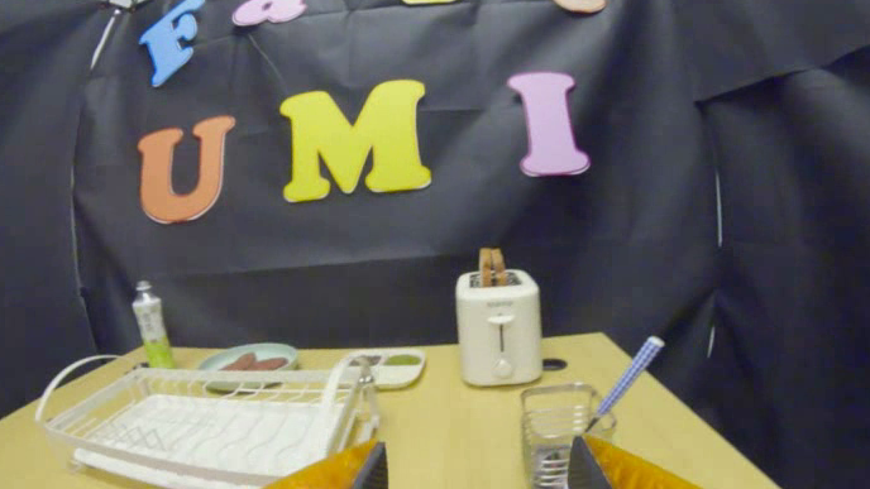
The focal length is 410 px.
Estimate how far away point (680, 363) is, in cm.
100.7
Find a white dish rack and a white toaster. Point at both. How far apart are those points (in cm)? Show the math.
White dish rack: at (202, 432), depth ≈ 40.8 cm
White toaster: at (501, 329), depth ≈ 58.9 cm
Gap in the image plane ≈ 42.3 cm
Depth gap = 58.9 - 40.8 = 18.1 cm
Total distance = √(gap in the image plane² + depth gap²) = √(42.3² + 18.1²) = 46.0 cm
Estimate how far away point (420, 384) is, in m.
0.647
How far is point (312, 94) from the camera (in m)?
0.819
